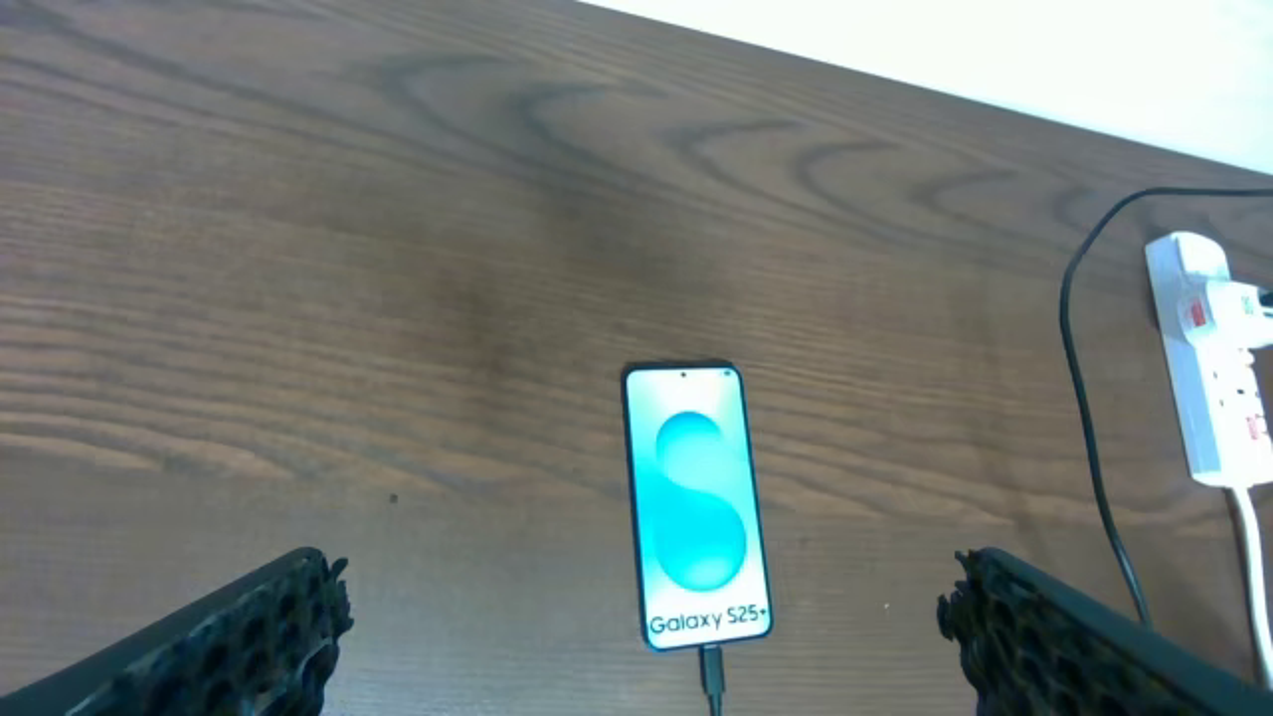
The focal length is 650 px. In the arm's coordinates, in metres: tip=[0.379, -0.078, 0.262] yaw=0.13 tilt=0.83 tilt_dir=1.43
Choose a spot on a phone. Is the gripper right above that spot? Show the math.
Phone: at (691, 474)
Going straight down, the gripper lands at: (494, 580)
Offset right in the image ≈ 0.106 m
Offset up in the image ≈ 0.060 m
Image right, in the arm's axes = (cos(yaw), sin(yaw)) = (cos(0.13), sin(0.13)) = (0.992, 0.130)
Image up, in the arm's axes = (-sin(yaw), cos(yaw)) = (-0.130, 0.992)
Move = offset right × image right + offset up × image up = 0.106 × (0.992, 0.130) + 0.060 × (-0.130, 0.992) = (0.097, 0.073) m
New position = tip + move = (0.379, -0.078) + (0.097, 0.073) = (0.476, -0.005) m
Length of the move = √(0.097² + 0.073²) = 0.121 m
Lined up (within 0.02 m)? 0.121 ≥ 0.02, so no
